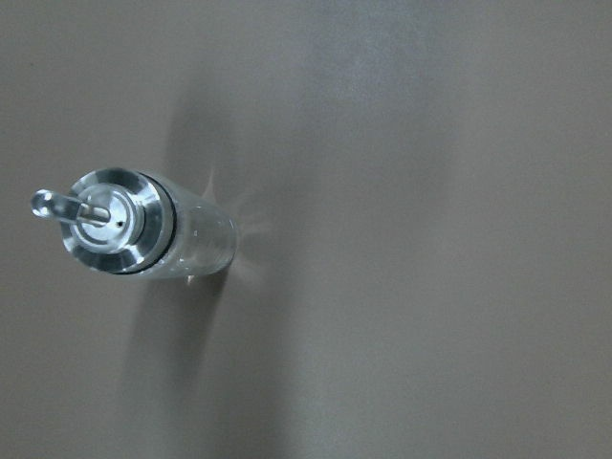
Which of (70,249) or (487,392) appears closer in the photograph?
(70,249)

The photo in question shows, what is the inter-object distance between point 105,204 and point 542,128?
1.137ft

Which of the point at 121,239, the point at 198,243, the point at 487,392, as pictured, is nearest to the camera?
the point at 121,239

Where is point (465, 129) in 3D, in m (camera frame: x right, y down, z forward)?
(0.134, -0.084, 0.376)

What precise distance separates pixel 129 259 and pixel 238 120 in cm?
20.0

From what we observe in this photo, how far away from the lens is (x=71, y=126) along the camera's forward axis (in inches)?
15.00

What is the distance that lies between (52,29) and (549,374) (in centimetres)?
51.8

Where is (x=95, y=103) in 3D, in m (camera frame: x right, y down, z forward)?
(-0.183, -0.108, 0.382)

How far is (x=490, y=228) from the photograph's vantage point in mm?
372

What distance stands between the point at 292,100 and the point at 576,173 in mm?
248

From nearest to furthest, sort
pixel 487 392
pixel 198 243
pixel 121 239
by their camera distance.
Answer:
pixel 121 239, pixel 198 243, pixel 487 392

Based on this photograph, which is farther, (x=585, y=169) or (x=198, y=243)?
(x=585, y=169)

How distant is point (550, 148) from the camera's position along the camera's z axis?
0.37 meters

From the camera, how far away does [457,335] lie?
36.9 centimetres

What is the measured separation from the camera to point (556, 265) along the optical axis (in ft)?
1.22

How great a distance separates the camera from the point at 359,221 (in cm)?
37.4

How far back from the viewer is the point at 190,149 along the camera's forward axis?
379 millimetres

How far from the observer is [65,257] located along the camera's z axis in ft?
1.24

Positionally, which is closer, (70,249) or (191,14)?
(70,249)

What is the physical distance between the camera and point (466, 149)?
1.230 ft

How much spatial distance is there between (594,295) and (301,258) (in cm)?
24.7

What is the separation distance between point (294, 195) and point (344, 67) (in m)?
0.12

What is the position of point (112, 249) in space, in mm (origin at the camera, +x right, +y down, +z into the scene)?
(-91, 10, 206)
